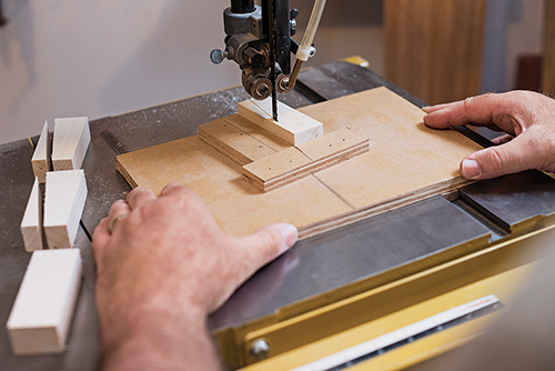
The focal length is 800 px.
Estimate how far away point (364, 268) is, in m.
0.682
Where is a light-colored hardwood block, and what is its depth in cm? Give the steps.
Pixel: (46, 302)
Edge pixels: (28, 353), (63, 250)
Size in pixels = sqrt((63 - 28)^2 + (353 - 250)^2) = 109 px
Actual size: about 8.8 cm
Distance from the camera = focal length * actual size / size in pixels = 800 * 8.8 / 109 = 64.6 cm
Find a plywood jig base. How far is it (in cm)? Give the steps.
Pixel: (323, 191)
Edge pixels: (130, 181), (480, 148)
Size in pixels = sqrt((480 - 130)^2 + (181 - 148)^2) = 352 px
Actual size: about 34.6 cm
Distance from the camera = focal length * actual size / size in pixels = 800 * 34.6 / 352 = 78.6 cm
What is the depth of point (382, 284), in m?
0.689
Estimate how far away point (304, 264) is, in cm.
68.8
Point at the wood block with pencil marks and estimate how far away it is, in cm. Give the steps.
Pixel: (305, 159)
Edge pixels: (249, 179), (366, 138)
Size in pixels = sqrt((366 - 249)^2 + (179 - 138)^2) = 124 px
Actual size: about 12.3 cm
Distance from the camera = focal length * actual size / size in pixels = 800 * 12.3 / 124 = 79.4 cm
